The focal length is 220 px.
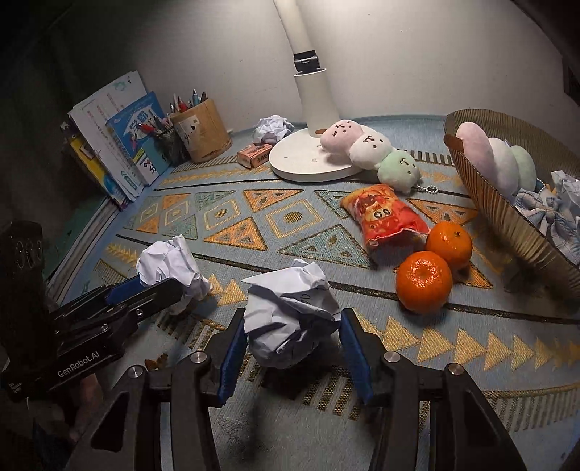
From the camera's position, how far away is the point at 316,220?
21.3cm

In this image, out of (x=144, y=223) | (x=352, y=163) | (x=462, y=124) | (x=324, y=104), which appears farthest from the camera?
(x=144, y=223)

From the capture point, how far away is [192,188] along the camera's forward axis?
1.121 ft

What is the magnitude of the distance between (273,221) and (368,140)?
13.1 cm

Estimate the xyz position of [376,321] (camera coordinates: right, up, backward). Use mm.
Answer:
(57, -43, -140)

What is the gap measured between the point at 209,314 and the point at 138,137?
48.4 cm

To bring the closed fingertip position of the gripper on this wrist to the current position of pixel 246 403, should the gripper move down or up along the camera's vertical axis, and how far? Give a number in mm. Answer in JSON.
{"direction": "down", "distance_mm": 64}

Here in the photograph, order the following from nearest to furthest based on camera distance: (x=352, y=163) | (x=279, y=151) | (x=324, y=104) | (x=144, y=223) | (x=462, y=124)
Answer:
(x=462, y=124) < (x=352, y=163) < (x=324, y=104) < (x=279, y=151) < (x=144, y=223)

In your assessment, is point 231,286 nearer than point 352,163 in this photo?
Yes

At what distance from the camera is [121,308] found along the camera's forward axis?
0.352 feet

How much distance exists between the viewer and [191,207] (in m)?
0.303

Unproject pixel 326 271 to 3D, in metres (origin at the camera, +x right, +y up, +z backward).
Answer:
(0.026, -0.012, -0.175)

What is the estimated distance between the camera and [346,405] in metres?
0.112

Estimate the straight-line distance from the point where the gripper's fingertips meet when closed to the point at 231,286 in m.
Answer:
0.085

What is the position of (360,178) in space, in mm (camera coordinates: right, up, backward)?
(77, 89, -234)

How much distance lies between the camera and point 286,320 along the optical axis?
0.101 m

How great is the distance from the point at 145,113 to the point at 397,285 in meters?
0.602

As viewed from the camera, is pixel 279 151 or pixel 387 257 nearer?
pixel 387 257

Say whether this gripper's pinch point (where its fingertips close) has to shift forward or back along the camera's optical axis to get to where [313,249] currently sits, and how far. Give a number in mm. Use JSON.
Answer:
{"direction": "forward", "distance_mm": 63}

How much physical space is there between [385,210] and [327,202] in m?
0.081

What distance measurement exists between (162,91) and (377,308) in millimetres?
617

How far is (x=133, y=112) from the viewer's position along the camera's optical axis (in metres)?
0.335

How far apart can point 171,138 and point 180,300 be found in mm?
446

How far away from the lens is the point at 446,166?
0.211 metres

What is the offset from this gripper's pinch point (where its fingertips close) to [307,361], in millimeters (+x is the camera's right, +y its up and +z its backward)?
(9, -32, -7)

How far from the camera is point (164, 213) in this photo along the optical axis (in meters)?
0.323

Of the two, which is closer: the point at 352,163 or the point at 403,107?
the point at 352,163
